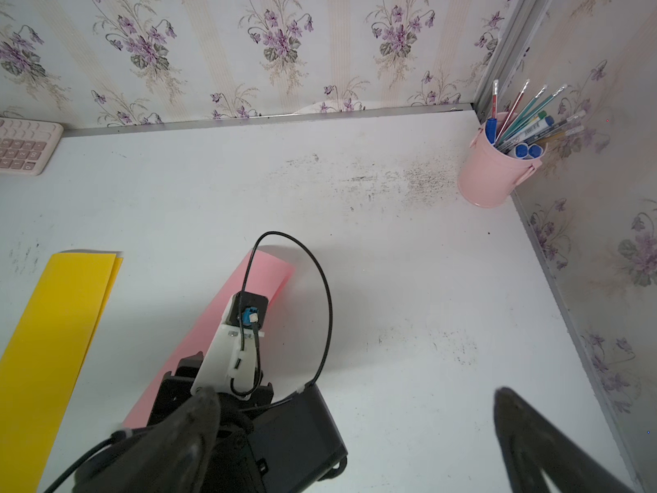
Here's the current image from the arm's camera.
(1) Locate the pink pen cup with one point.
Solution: (492,175)
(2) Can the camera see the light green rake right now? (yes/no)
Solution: No.
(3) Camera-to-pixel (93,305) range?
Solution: 0.439 m.
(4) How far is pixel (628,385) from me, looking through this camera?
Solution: 0.343 m.
